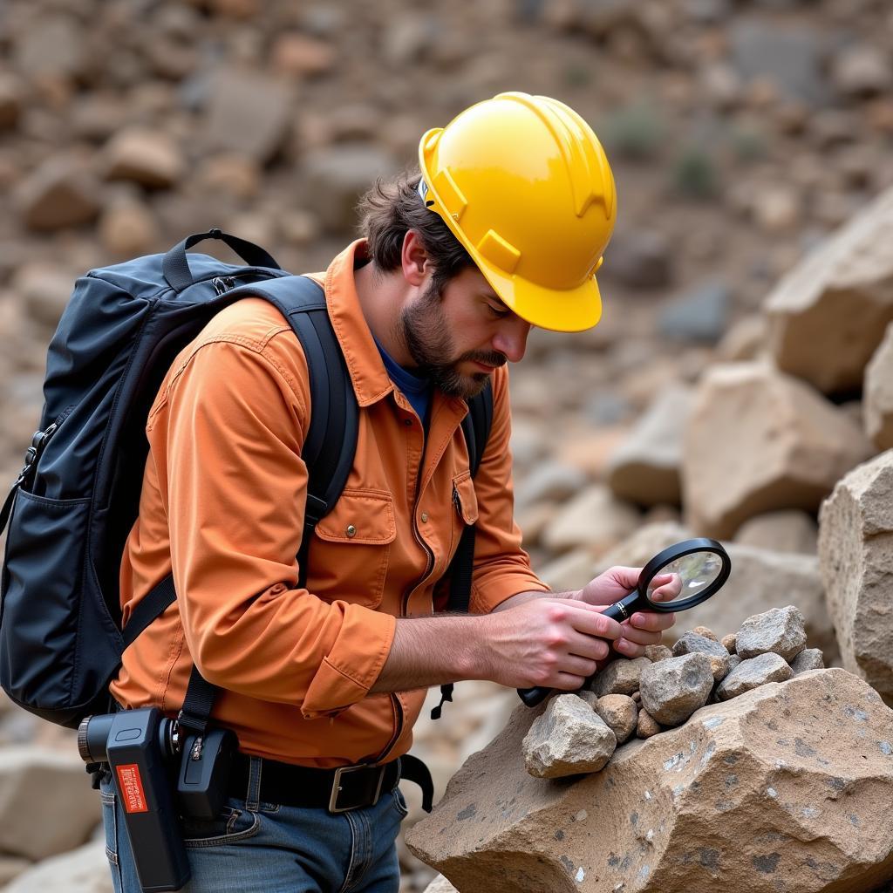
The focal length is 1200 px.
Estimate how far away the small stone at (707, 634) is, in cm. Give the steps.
Opposite edges: (692, 629), (718, 640)
Physical size ≈ 6.4 cm
Size in the image = sqrt((718 - 692)^2 + (640 - 629)^2) = 28 px
Depth = focal length * physical size / size in the image = 1200 * 6.4 / 28 = 274.3 cm
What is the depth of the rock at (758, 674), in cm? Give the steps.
Opposite edges: (715, 693), (791, 667)
Physical size ≈ 16.8 cm
Size in the image = sqrt((791 - 715)^2 + (693 - 667)^2) = 80 px
Depth = focal length * physical size / size in the image = 1200 * 16.8 / 80 = 252.0 cm
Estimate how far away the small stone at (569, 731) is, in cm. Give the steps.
Opposite edges: (522, 740), (616, 740)
Physical size ≈ 19.2 cm
Size in the image = 616 - 522 = 94 px
Depth = focal length * physical size / size in the image = 1200 * 19.2 / 94 = 245.1 cm
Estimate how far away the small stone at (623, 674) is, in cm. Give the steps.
Opposite edges: (589, 689), (651, 661)
Physical size ≈ 14.5 cm
Size in the image = sqrt((651 - 589)^2 + (689 - 661)^2) = 68 px
Depth = focal length * physical size / size in the image = 1200 * 14.5 / 68 = 255.9 cm
